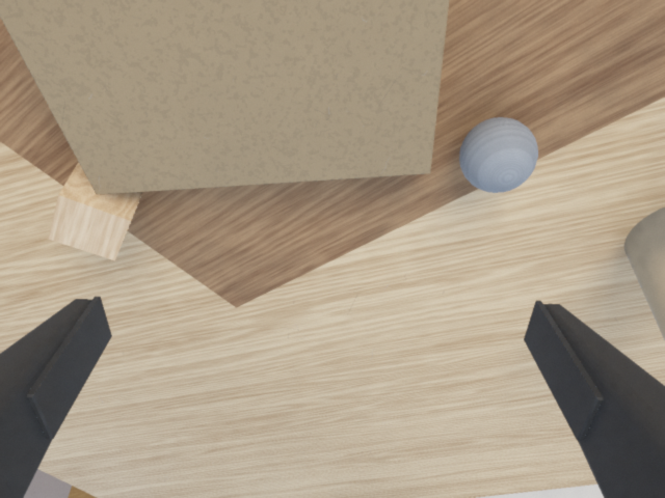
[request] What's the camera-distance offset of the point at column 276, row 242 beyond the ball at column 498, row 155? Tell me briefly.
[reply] 90 millimetres.
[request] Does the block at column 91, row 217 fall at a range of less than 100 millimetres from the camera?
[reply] no
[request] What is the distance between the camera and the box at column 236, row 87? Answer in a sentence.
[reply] It's roughly 212 millimetres from the lens.
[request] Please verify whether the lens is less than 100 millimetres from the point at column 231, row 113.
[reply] no
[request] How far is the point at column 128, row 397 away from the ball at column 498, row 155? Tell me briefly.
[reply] 430 millimetres or so.
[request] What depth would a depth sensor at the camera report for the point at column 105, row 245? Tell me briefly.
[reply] Around 270 millimetres.
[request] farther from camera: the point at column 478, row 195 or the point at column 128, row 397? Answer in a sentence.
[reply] I'd go with the point at column 128, row 397.
